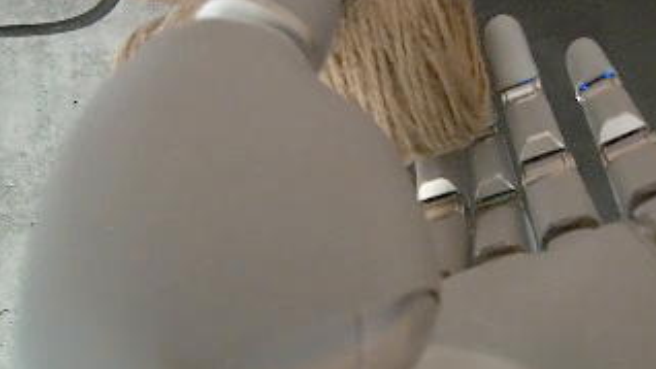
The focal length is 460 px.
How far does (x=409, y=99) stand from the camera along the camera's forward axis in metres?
0.117

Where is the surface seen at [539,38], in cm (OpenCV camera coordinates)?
(22.9, -14.6, 45.3)

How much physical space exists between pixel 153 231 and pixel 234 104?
0.054ft

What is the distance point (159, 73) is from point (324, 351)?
0.124 feet

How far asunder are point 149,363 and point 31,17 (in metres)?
0.835

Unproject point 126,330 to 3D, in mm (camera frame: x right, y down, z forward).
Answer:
(-17, 12, 49)

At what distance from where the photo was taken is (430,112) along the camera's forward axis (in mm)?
117

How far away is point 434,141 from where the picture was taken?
12.0cm

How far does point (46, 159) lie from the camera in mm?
754

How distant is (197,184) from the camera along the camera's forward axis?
54 millimetres

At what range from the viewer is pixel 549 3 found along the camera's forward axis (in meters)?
0.437

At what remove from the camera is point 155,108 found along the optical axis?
0.060m

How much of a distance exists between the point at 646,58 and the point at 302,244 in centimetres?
44.4

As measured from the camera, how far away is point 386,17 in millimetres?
114

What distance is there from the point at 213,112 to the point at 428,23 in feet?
0.233

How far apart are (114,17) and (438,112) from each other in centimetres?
81.3

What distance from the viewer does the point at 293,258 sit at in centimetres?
5.2

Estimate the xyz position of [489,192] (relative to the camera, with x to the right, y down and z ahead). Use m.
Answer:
(0.045, 0.002, 0.121)
